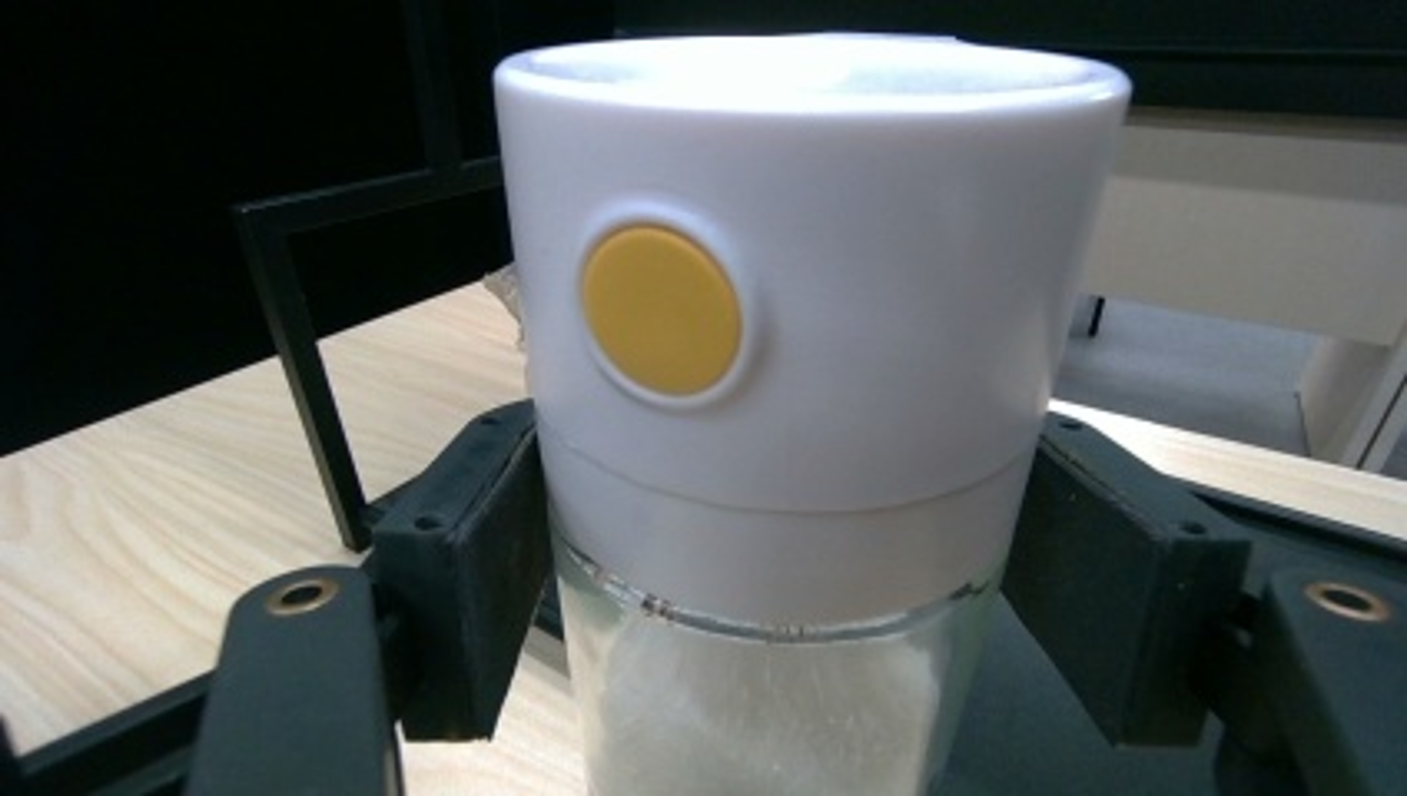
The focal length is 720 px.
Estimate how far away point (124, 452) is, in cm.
35.6
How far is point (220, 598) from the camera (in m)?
0.267
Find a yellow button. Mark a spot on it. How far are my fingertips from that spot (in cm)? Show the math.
Where the fingertips would meet: at (759, 440), depth: about 11.2 cm
Yellow button: at (658, 286), depth: about 4.8 cm
Forward = object depth - fingertip depth = 4.8 - 11.2 = -6.4 cm
Right of the fingertips: about -1.2 cm
Down from the fingertips: about -1.4 cm
Distance = sqrt(forward^2 + right^2 + down^2) = sqrt((-6.4)^2 + (-1.2)^2 + (-1.4)^2) = 6.7 cm
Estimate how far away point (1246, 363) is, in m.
1.945
